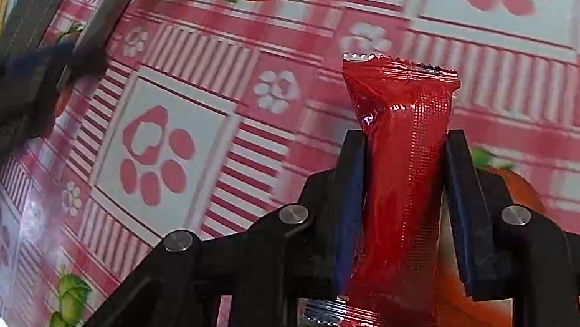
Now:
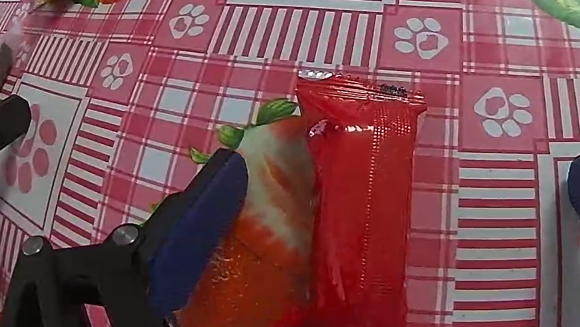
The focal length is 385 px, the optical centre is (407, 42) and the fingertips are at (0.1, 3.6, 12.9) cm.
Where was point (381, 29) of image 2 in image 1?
[575, 83]
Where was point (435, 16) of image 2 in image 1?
out of view
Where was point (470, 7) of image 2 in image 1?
out of view
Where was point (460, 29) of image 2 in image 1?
out of view
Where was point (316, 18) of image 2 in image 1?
[512, 62]
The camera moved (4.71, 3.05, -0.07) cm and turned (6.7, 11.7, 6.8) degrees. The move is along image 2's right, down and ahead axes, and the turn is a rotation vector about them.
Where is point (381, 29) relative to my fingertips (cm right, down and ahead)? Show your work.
Same point in image 1: (575, 83)
Lens distortion: too large to triangulate
Estimated depth ≈ 14.3 cm
Right of the camera = (x − centre x) × depth ÷ focal length = (381 − 407) × 14.3 ÷ 385 = -1.0 cm
Down from the camera = (y − centre y) × depth ÷ focal length = (29 − 42) × 14.3 ÷ 385 = -0.5 cm
From the fingertips = (right, down, depth) − fingertips = (-1.0, -0.5, 14.3) − (0.1, 3.6, 12.9) = (-1.1, -4.1, 1.4) cm
Between the fingers? no
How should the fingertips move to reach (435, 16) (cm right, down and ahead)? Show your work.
Same point in image 1: out of view, so can't triangulate
Estimated depth ≈ 14.7 cm
Right of the camera = (x − centre x) × depth ÷ focal length = (435 − 407) × 14.7 ÷ 385 = 1.1 cm
Down from the camera = (y − centre y) × depth ÷ focal length = (16 − 42) × 14.7 ÷ 385 = -1.0 cm
From the fingertips = (right, down, depth) − fingertips = (1.1, -1.0, 14.7) − (0.1, 3.6, 12.9) = (1.0, -4.6, 1.8) cm
Between the fingers? no
